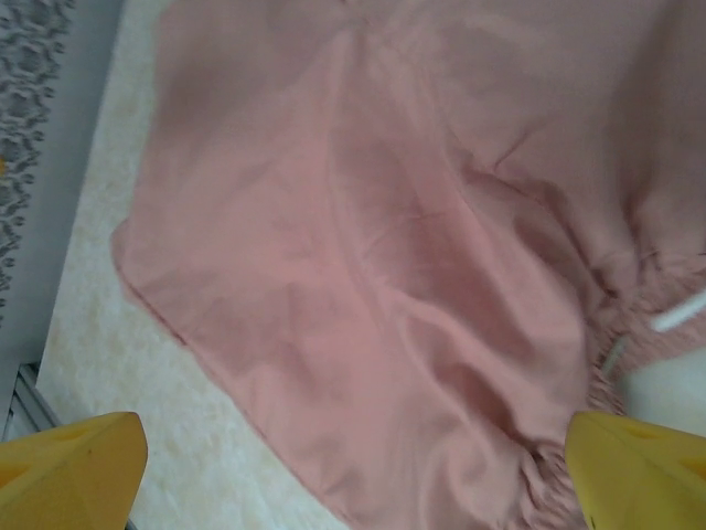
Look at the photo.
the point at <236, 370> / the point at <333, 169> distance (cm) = 17.8
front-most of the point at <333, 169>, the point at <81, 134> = point at <333, 169>
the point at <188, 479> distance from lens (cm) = 37.4
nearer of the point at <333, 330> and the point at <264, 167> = point at <333, 330>
